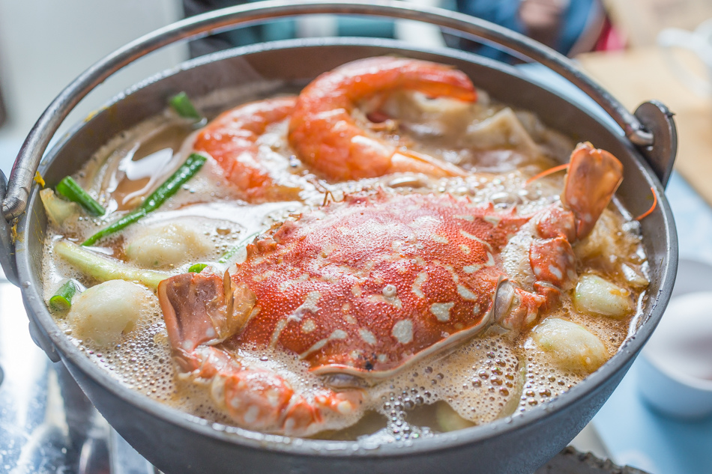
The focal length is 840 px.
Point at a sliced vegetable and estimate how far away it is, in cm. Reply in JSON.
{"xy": [154, 198], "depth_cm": 36.7}
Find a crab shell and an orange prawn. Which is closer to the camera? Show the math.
Crab shell: at (375, 281), depth ≈ 31.3 cm
Orange prawn: at (350, 140), depth ≈ 39.4 cm
Comparison: 31.3 < 39.4
Closer: crab shell
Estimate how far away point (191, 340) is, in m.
0.304
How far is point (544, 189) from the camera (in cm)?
38.7
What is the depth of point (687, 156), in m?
0.510
